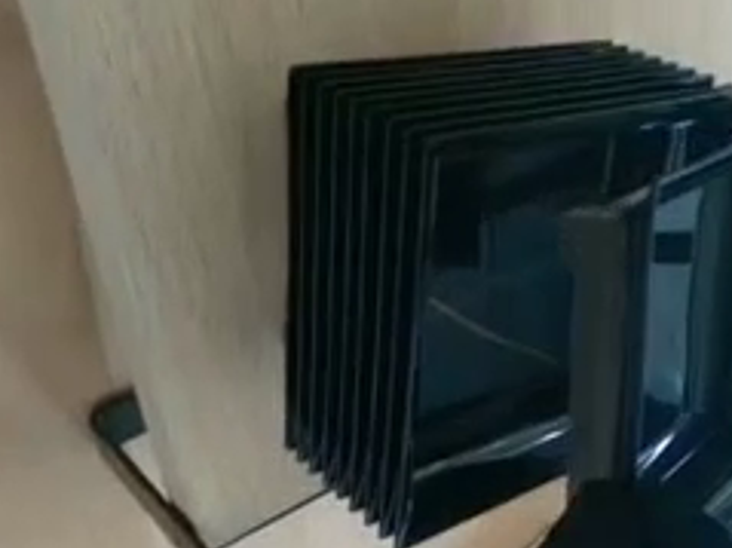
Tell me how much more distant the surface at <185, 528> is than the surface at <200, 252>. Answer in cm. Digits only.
2.5
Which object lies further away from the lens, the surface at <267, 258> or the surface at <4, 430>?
surface at <4, 430>
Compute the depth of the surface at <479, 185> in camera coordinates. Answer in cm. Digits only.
13.9
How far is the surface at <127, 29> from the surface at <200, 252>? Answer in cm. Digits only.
3.5
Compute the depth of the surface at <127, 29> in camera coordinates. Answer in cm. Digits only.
14.2
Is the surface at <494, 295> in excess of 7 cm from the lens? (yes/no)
Yes.
